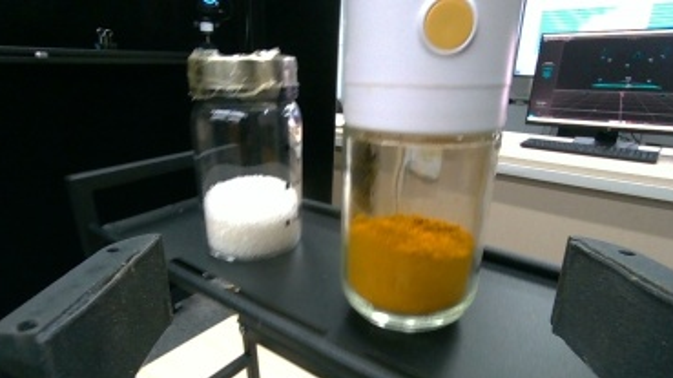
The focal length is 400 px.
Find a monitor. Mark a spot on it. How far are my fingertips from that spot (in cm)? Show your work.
Where the fingertips would meet: at (353, 242), depth ≈ 11.2 cm
Monitor: at (621, 83), depth ≈ 155.5 cm
Ahead = object depth − fingertip depth = 155.5 − 11.2 = 144.3 cm
Right of the fingertips ≈ 117.2 cm
Down from the fingertips ≈ -54.3 cm
Total distance = √(ahead² + right² + down²) = √(144.3² + 117.2² + (-54.3)²) = 193.7 cm
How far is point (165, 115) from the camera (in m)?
1.358
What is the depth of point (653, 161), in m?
1.375
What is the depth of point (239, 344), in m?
0.621
